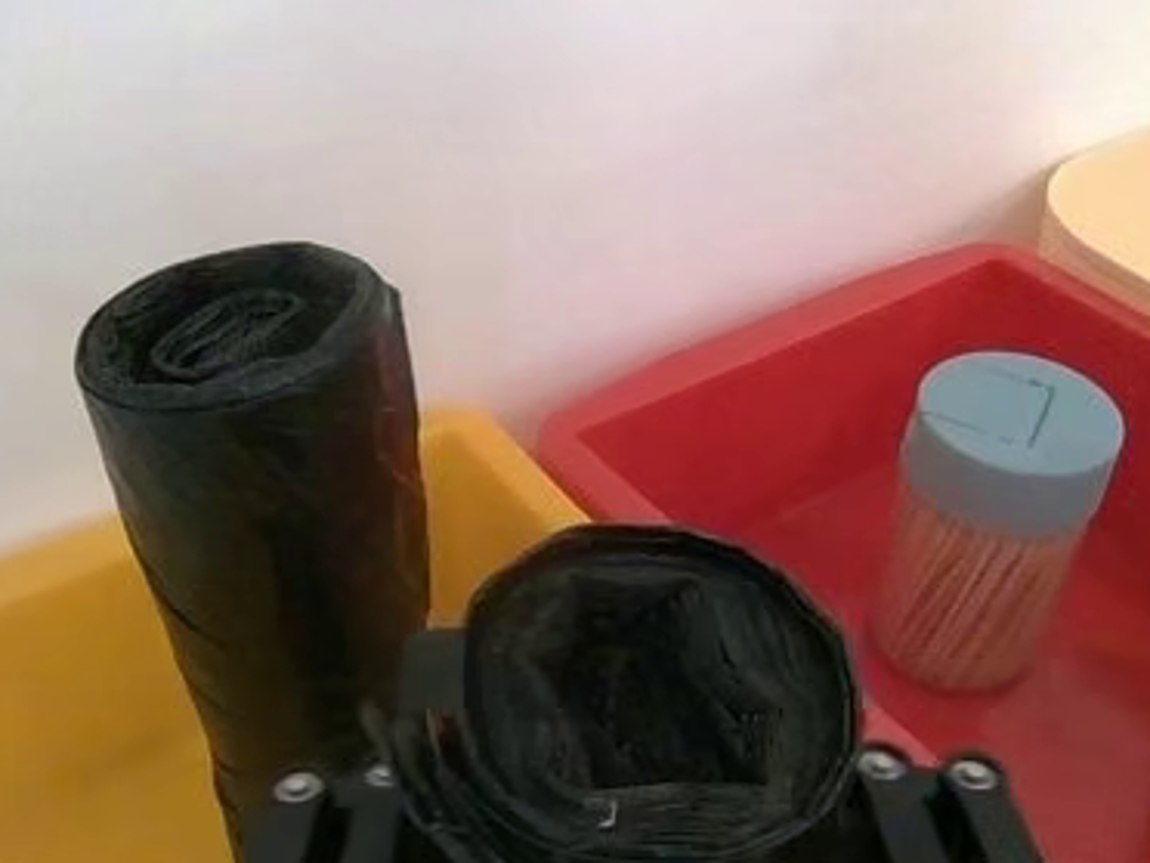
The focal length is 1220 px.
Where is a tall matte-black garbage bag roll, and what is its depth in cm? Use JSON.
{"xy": [242, 375], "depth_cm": 17.4}
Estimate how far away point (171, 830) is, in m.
0.30
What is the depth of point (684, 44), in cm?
30.4
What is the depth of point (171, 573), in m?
0.19
